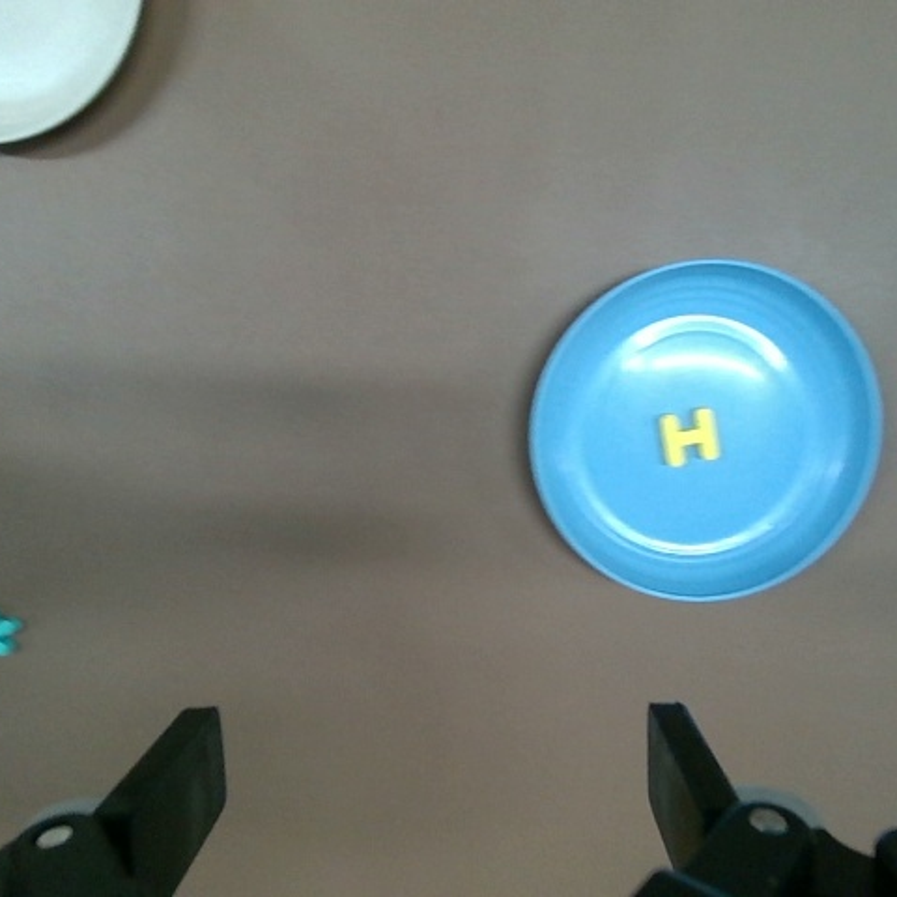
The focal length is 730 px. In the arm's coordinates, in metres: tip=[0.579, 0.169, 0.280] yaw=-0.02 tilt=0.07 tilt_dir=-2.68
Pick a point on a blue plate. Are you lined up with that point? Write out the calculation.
Blue plate: at (707, 415)
Going straight down, the gripper lands at: (489, 480)
Gap right in the image ≈ 0.129 m
Gap up in the image ≈ 0.040 m
Image right, in the arm's axes = (cos(yaw), sin(yaw)) = (cos(-0.02), sin(-0.02)) = (1.000, -0.020)
Image up, in the arm's axes = (-sin(yaw), cos(yaw)) = (0.020, 1.000)
Move = gap right × image right + gap up × image up = 0.129 × (1.000, -0.020) + 0.040 × (0.020, 1.000) = (0.130, 0.037) m
Goal = tip + move = (0.579, 0.169) + (0.130, 0.037) = (0.709, 0.206) m
Length of the move = √(0.130² + 0.037²) = 0.135 m
Lined up (within 0.02 m)? 0.135 ≥ 0.02, so no
